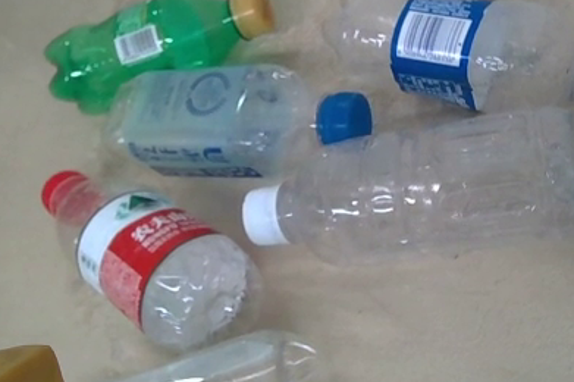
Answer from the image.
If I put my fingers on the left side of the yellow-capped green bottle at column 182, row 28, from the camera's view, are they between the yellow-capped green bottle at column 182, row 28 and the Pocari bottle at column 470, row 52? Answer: No.
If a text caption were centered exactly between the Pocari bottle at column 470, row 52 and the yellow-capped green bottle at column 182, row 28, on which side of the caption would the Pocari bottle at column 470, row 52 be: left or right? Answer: Right.
